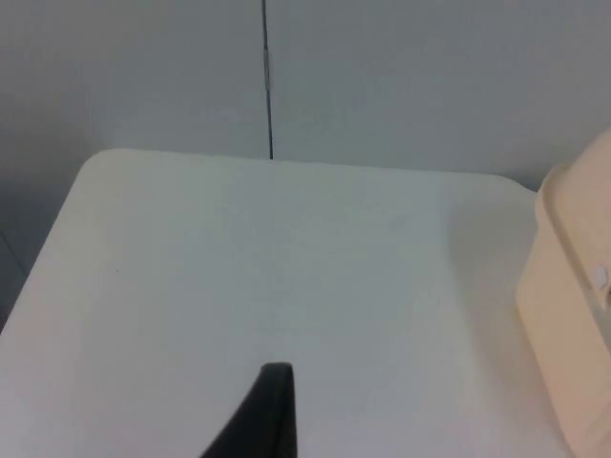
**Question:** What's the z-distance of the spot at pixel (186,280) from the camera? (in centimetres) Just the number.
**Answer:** 57.0

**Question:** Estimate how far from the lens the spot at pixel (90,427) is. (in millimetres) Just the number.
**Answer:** 465

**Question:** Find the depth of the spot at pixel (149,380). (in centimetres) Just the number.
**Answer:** 49.5

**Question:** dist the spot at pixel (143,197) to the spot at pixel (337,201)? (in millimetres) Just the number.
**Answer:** 214

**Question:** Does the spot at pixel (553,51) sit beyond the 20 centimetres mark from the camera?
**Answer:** yes

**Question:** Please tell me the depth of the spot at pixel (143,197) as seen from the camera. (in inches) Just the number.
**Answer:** 25.5

